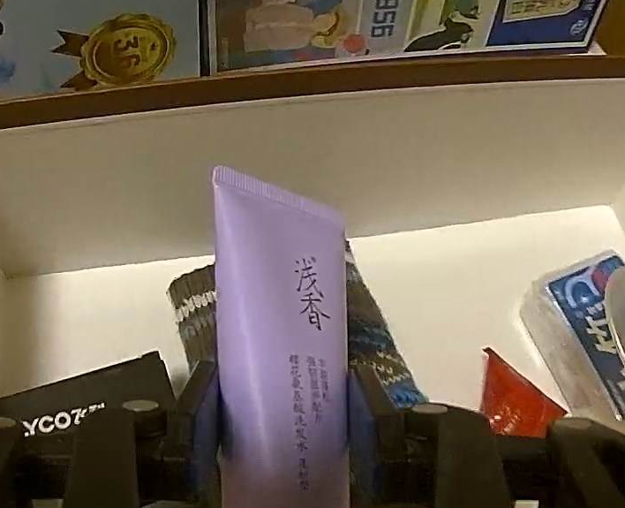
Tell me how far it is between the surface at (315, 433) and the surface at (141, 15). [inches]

8.7in.

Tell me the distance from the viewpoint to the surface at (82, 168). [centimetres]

24.9cm.

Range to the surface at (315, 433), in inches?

5.6in.

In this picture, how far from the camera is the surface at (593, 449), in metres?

0.087m.

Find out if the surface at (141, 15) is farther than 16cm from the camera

Yes.

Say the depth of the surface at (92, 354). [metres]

0.289m.

